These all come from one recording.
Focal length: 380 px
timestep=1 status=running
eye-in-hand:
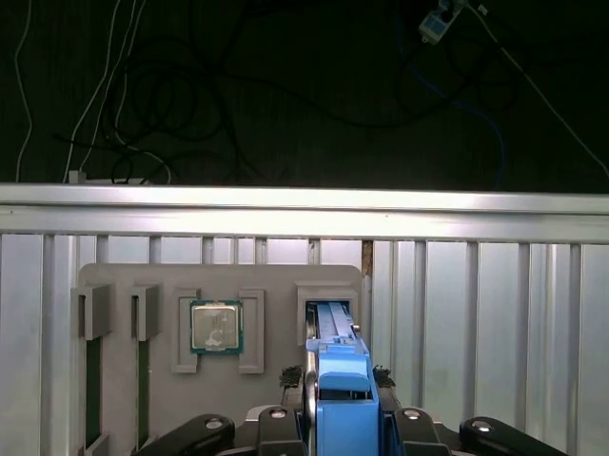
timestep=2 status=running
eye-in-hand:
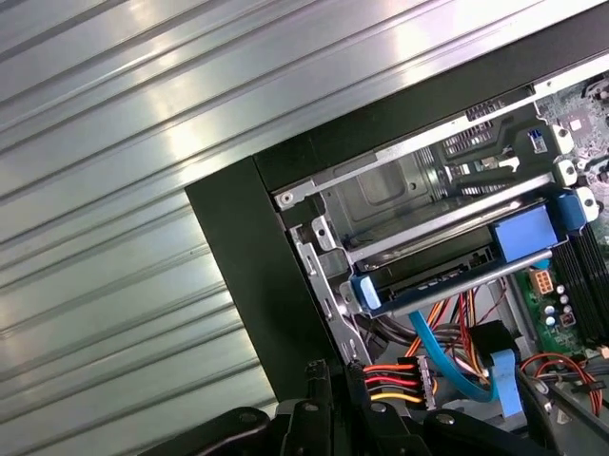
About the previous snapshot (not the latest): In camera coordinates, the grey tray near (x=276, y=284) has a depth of 27.5 cm.
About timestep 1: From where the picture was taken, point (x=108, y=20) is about 111.5 cm away.
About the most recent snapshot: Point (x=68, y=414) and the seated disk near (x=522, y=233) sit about 43.4 cm from each other.
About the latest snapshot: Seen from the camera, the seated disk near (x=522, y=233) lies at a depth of 18.6 cm.
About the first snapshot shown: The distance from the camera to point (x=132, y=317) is 25.3 cm.
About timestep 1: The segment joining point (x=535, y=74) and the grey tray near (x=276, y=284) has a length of 121.6 cm.
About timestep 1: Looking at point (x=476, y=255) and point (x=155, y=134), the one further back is point (x=155, y=134).
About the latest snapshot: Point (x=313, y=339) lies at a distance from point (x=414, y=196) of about 20.3 cm.
